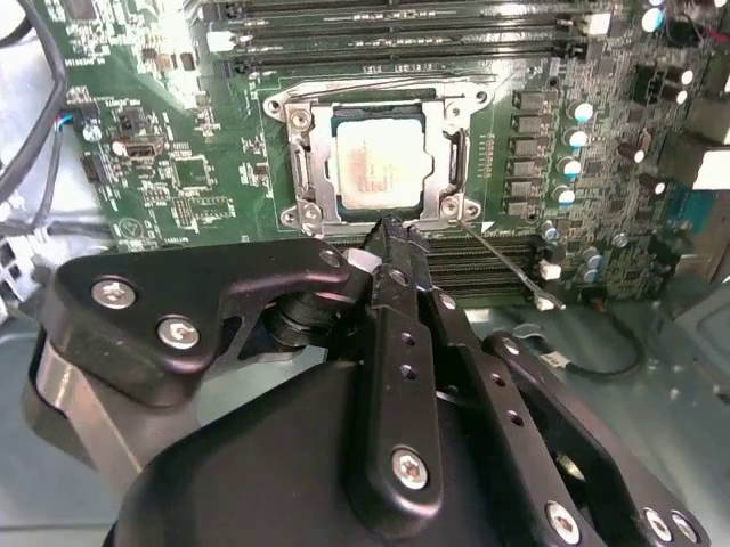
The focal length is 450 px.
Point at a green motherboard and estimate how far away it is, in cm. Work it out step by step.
Location: (254, 120)
Edges: (84, 152), (671, 152)
Span in pixels = 671 - 84 = 587 px
True span ≈ 28.1 cm
Depth = focal length × true span / span in pixels = 450 × 28.1 / 587 = 21.5 cm
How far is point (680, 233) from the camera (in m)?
0.23
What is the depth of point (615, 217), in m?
0.23
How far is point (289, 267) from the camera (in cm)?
9.9
